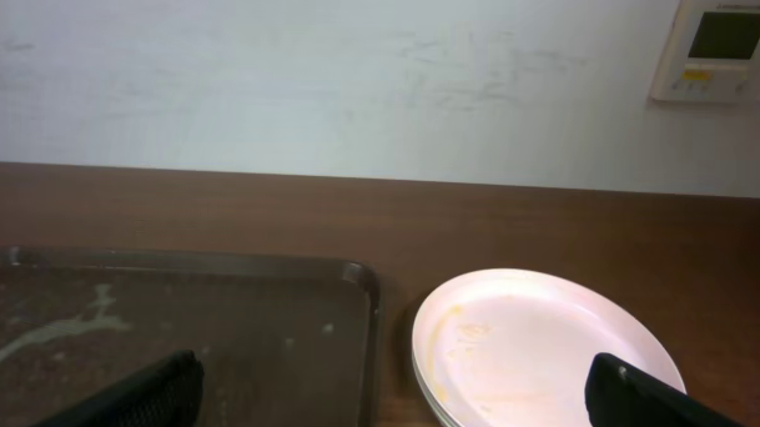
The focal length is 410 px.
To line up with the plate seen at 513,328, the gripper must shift right.
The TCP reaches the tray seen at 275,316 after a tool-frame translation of 10.2 cm to the left, 14.6 cm down and 21.0 cm forward.
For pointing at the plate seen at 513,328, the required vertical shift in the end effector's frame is down.
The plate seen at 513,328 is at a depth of 33.8 cm.
